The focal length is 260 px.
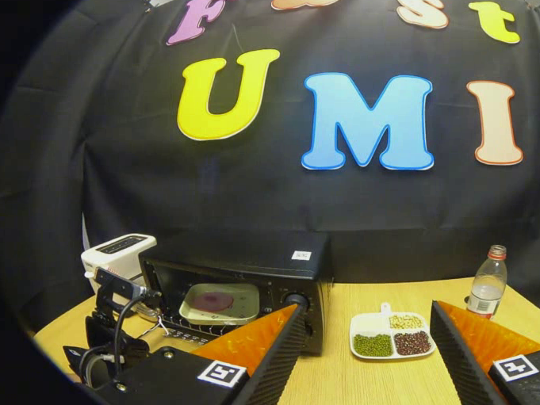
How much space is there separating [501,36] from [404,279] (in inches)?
38.26

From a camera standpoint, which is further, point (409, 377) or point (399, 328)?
point (399, 328)

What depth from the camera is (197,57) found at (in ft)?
2.236

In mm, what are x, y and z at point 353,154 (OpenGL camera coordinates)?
(192, 129, -567)

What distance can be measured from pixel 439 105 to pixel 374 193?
31.6 cm

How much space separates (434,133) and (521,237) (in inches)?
17.45

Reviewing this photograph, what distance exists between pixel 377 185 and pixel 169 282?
1.677ft

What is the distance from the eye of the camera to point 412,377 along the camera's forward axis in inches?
9.78

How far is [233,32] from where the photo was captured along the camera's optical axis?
25.53 inches

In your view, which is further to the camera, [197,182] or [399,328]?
[197,182]

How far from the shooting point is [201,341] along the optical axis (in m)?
0.382

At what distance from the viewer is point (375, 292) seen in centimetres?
55.0

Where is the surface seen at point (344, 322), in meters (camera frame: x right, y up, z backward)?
(0.129, -0.275, -0.441)

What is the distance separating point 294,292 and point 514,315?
49.0 centimetres

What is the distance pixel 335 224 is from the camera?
1.979 feet

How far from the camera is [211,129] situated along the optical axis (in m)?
0.664

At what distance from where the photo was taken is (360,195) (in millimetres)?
576

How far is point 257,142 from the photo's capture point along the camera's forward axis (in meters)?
0.635

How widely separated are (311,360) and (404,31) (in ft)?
3.015

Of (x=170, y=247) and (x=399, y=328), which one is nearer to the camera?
(x=399, y=328)

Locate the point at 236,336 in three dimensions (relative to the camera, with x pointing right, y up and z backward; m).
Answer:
(-0.023, -0.074, -0.112)
